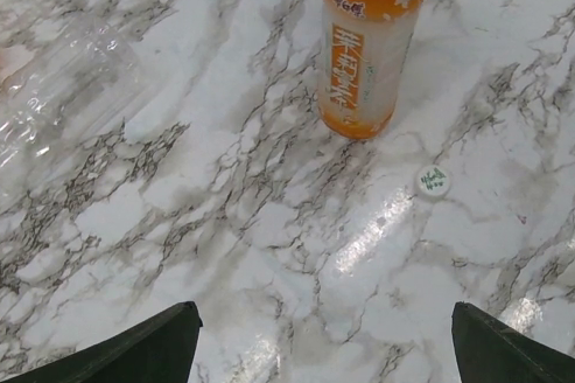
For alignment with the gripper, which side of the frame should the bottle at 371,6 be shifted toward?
Left

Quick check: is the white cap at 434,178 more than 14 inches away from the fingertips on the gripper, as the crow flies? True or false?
False

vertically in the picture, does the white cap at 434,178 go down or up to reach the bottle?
Up

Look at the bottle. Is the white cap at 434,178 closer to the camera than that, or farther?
Farther

